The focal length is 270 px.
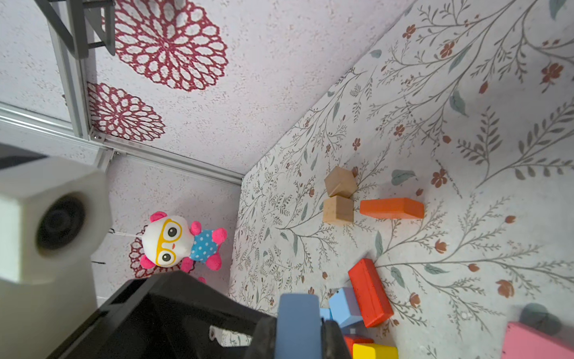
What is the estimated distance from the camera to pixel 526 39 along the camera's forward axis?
0.217 meters

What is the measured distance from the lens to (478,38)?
0.838 ft

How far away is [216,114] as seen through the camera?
2.088 feet

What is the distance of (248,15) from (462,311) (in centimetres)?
44.7

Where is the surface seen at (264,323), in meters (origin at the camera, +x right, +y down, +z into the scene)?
(-0.007, 0.045, 0.089)

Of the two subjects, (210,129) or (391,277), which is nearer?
(391,277)

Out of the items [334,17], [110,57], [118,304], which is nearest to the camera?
[118,304]

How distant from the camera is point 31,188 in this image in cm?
7.8

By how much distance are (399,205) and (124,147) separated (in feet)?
2.435

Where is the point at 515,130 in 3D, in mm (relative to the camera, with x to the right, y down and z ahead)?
(182, -36, 207)

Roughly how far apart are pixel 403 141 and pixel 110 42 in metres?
0.392

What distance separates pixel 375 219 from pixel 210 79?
410 mm

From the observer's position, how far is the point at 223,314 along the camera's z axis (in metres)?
0.144

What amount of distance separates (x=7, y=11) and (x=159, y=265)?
513mm

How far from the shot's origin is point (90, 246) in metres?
0.097

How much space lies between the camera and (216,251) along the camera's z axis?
0.735 meters

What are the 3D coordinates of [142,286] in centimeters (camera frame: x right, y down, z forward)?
(-6.9, 4.8, 13.1)

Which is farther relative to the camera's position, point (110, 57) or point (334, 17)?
point (110, 57)

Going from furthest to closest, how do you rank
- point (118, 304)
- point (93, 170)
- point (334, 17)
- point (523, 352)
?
point (334, 17)
point (523, 352)
point (118, 304)
point (93, 170)

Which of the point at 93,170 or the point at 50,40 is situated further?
the point at 50,40

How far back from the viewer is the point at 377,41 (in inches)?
15.71

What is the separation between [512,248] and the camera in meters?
0.191

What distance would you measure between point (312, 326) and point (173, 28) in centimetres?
49.9
